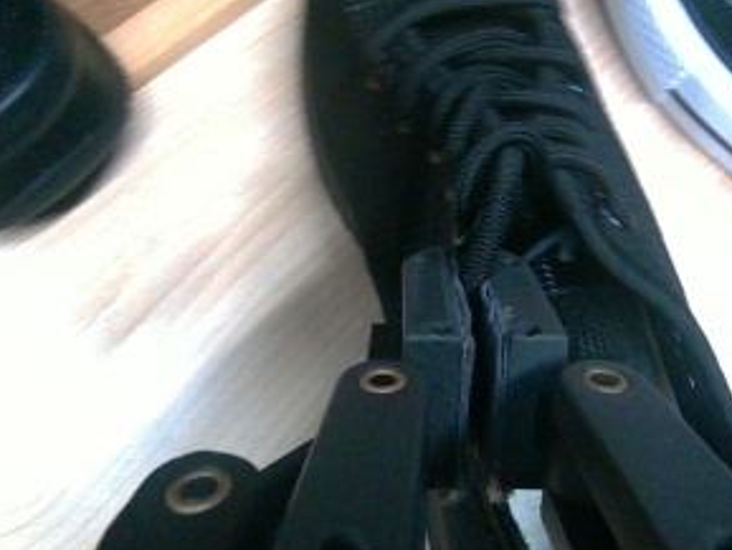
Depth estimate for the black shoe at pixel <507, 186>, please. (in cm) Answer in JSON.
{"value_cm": 10.6}

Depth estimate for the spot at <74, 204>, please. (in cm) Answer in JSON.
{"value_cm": 21.5}

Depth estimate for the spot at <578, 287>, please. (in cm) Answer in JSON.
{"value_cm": 10.4}

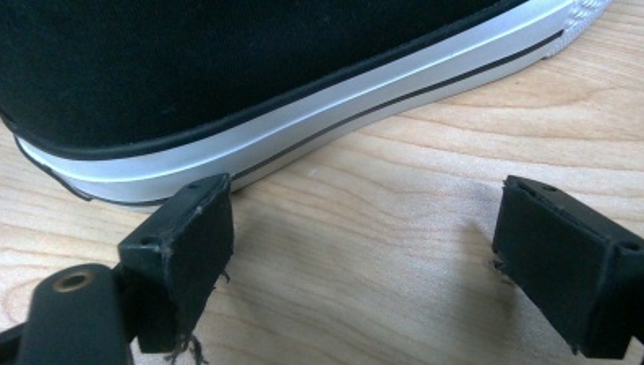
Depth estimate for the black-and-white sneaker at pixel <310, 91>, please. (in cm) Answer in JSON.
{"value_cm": 9.3}

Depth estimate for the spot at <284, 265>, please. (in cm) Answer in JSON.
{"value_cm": 10.1}

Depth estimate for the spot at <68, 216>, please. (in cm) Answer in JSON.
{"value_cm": 11.0}

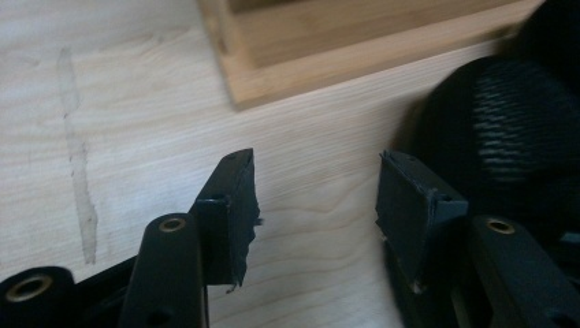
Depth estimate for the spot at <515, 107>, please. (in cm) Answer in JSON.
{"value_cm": 14.5}

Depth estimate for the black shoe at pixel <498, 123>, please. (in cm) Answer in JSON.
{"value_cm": 14.1}

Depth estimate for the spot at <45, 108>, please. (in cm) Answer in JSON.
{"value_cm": 18.0}

